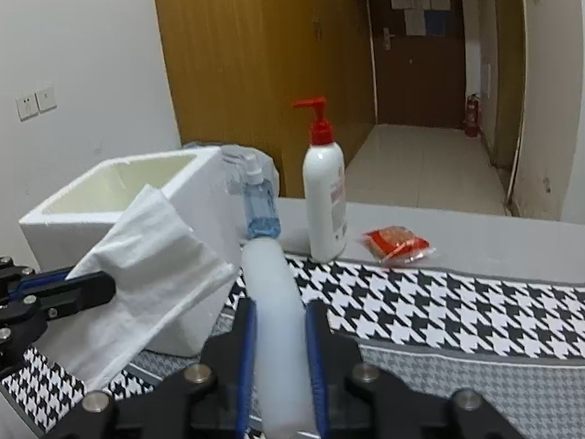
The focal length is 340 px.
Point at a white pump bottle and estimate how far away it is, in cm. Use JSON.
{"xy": [324, 199], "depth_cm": 38.5}
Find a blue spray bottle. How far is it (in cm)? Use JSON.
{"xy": [260, 204], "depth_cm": 46.9}
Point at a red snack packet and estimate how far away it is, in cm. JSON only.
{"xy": [396, 243], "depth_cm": 40.3}
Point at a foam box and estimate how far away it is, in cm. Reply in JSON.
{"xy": [190, 193], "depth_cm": 30.4}
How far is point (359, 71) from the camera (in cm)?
284.4
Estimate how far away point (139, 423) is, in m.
0.06
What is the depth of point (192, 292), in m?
0.18
